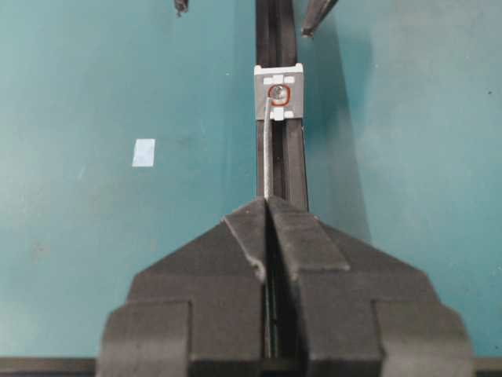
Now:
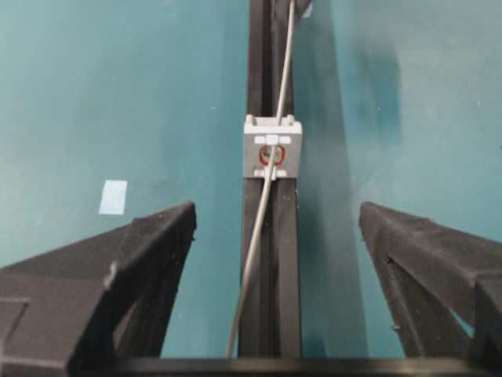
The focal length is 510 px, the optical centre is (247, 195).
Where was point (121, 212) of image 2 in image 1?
[152, 164]
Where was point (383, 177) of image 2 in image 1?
[382, 123]
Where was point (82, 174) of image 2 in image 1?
[115, 135]
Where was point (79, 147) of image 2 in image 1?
[111, 113]
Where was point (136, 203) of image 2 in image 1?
[164, 156]
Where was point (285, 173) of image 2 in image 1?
[291, 114]
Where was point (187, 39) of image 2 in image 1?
[201, 17]
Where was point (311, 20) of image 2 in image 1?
out of view
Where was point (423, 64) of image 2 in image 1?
[416, 25]
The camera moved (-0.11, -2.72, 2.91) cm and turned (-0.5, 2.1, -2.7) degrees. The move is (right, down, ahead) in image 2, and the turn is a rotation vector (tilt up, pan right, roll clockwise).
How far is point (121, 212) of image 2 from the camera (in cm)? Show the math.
In image 1: (152, 164)
Lens distortion: small
With the camera's turn undone = (152, 164) rotated by (0.5, -2.1, 2.7) degrees = (134, 154)
Shift in y = 154 − 212 = -58 px
Pixels from centre = 154 − 195 = -41 px
Depth = (focal length × move down − pixels from centre × move ahead) / shift = (510 × (-2.72) − (-41) × 2.91) / (-58) = (-1387.2 − (-119.31)) / (-58) = -1267.89 / (-58) = 21.9 cm
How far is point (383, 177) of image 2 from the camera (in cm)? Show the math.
In image 1: (382, 123)
Lens distortion: small
With the camera's turn undone = (382, 123) rotated by (0.5, -2.1, 2.7) degrees = (366, 125)
Shift in y = 125 − 177 = -52 px
Pixels from centre = 125 − 195 = -70 px
Depth = (focal length × move down − pixels from centre × move ahead) / shift = (510 × (-2.72) − (-70) × 2.91) / (-52) = (-1387.2 − (-203.7)) / (-52) = -1183.5 / (-52) = 22.8 cm
